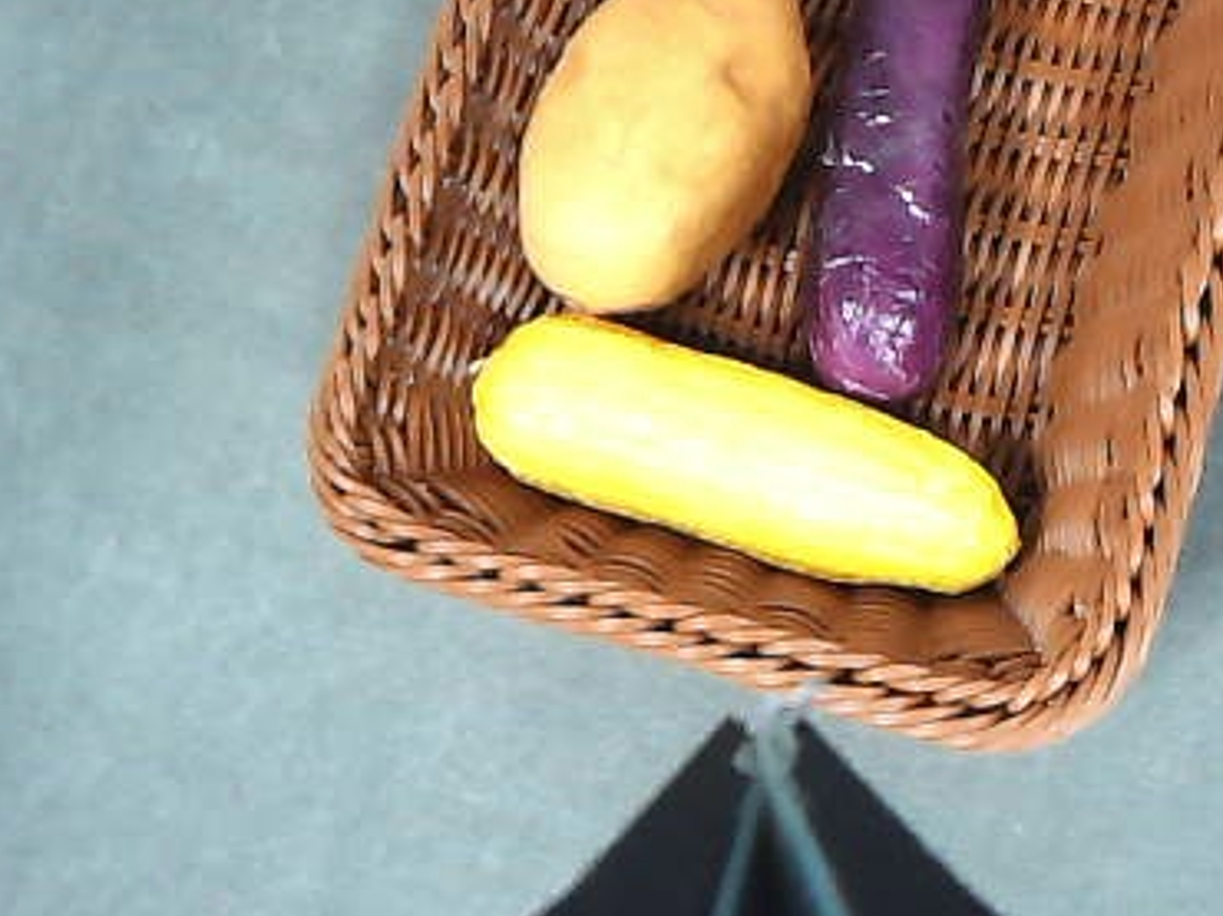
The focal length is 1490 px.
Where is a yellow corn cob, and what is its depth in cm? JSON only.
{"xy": [742, 454], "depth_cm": 33.2}
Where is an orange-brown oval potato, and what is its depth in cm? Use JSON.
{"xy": [666, 120], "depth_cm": 32.7}
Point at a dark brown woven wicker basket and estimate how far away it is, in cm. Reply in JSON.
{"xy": [1204, 170], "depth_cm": 32.3}
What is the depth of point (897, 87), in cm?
34.0
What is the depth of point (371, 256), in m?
0.344
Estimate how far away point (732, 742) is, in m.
0.122
